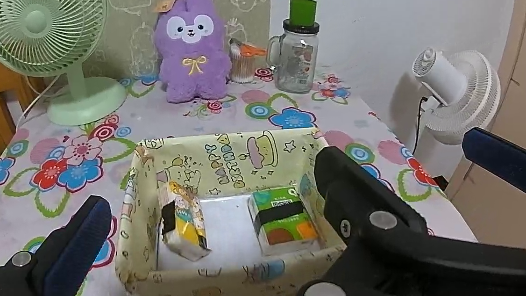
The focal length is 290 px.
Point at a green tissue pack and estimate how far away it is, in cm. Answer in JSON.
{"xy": [284, 221], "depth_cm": 27.2}
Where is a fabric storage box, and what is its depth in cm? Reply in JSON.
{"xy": [223, 286], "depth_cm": 16.6}
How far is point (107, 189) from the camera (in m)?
0.352
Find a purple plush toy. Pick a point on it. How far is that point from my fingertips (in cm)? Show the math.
Where the fingertips would meet: at (224, 192), depth ≈ 13.1 cm
Purple plush toy: at (191, 53), depth ≈ 51.0 cm
Forward = object depth − fingertip depth = 51.0 − 13.1 = 37.9 cm
Right of the fingertips ≈ -6.1 cm
Down from the fingertips ≈ -15.1 cm
Straight-line distance = √(forward² + right² + down²) = √(37.9² + (-6.1)² + (-15.1)²) = 41.3 cm
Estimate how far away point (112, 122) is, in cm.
48.4
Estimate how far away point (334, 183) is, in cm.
8.2
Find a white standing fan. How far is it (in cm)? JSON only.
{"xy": [457, 95], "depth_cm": 58.1}
